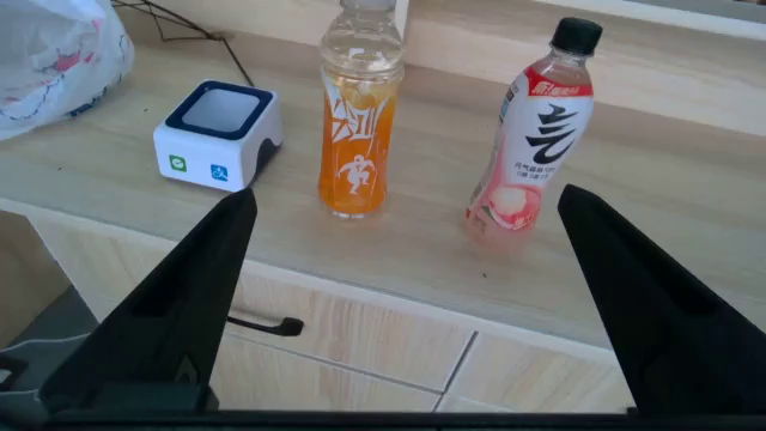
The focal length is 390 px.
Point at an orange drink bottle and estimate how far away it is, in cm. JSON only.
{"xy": [357, 120], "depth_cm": 31.3}
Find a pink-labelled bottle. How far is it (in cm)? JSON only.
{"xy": [532, 135], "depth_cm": 28.1}
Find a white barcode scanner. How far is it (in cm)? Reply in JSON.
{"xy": [216, 135], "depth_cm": 38.1}
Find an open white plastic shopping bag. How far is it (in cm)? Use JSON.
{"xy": [54, 54], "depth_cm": 56.1}
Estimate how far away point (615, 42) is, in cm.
54.9
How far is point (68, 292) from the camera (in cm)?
130.3
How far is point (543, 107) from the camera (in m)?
0.269
